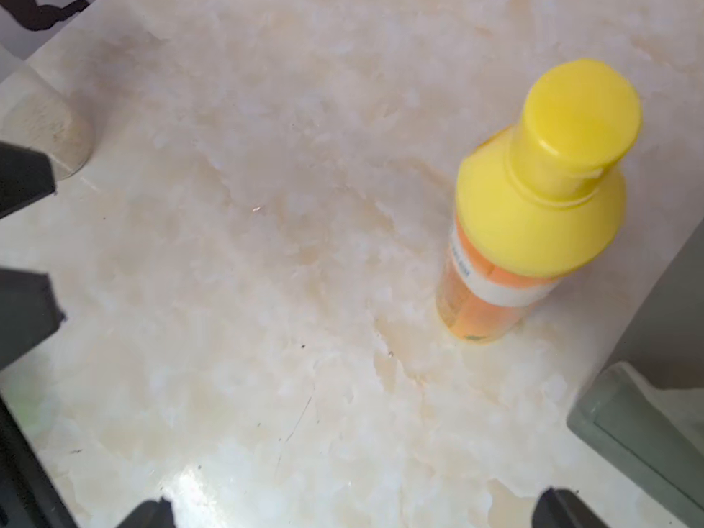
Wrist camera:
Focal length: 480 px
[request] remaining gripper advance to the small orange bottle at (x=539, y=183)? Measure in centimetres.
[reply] Roughly 6.5 cm ahead of the tips.
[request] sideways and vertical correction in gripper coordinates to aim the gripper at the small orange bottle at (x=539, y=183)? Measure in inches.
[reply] Move 1.9 in to the right and 1.7 in up.
